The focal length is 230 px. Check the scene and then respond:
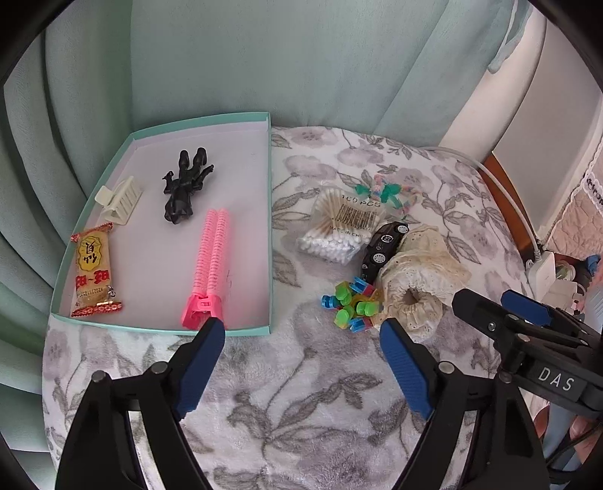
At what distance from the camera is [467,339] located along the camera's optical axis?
0.579ft

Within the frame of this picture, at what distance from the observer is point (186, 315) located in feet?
0.476

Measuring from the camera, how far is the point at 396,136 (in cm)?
32.0

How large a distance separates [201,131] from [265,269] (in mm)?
252

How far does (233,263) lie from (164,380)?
139 mm

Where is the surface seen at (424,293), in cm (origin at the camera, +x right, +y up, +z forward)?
(10.4, -2.8, 17.4)

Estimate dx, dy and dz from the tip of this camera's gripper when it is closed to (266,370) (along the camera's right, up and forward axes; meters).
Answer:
(-0.026, -0.048, 0.027)

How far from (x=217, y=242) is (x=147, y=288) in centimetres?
8.2

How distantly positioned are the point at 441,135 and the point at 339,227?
12.17 inches

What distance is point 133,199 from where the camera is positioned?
0.211m

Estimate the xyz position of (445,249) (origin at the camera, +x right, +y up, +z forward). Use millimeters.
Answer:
(124, 8, 171)

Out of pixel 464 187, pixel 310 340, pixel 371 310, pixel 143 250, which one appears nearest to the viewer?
pixel 371 310

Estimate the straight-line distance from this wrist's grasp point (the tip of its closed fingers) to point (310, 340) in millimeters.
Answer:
51

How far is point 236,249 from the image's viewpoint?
203 mm

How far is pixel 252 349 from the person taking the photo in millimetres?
164

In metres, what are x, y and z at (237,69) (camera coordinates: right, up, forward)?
(-0.083, 0.249, 0.218)

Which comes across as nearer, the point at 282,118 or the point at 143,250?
the point at 143,250

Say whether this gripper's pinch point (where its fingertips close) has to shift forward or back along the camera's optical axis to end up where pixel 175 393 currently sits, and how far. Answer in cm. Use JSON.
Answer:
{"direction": "back", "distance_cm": 7.1}

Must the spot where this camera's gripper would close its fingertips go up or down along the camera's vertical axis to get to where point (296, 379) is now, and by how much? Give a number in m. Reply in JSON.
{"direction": "down", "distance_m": 0.054}

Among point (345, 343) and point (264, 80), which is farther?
point (264, 80)

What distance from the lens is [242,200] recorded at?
0.231 m

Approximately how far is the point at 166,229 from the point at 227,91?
0.211 m

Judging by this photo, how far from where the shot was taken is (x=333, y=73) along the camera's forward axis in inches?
9.12

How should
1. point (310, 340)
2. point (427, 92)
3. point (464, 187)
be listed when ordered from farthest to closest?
point (464, 187) → point (427, 92) → point (310, 340)

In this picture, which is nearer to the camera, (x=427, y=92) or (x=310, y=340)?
(x=310, y=340)

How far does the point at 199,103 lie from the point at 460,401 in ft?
1.298

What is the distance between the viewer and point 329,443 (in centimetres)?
13.1
